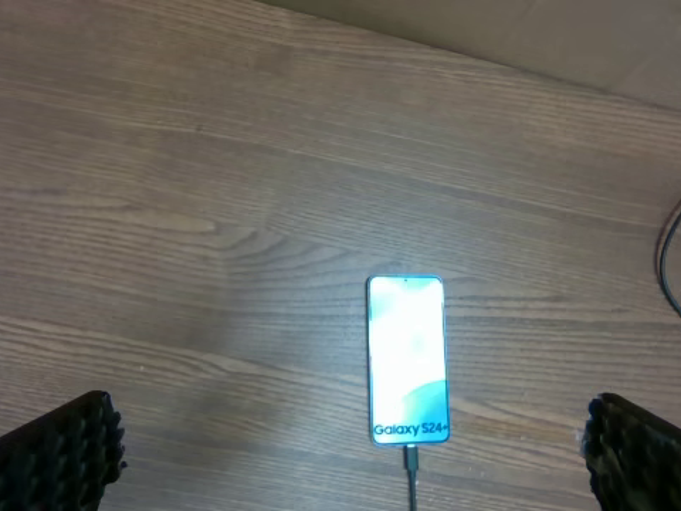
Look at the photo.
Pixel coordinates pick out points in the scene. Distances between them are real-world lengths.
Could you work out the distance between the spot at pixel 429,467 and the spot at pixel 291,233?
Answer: 25.8cm
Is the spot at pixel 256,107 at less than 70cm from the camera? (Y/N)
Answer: Y
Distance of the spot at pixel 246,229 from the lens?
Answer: 45.1cm
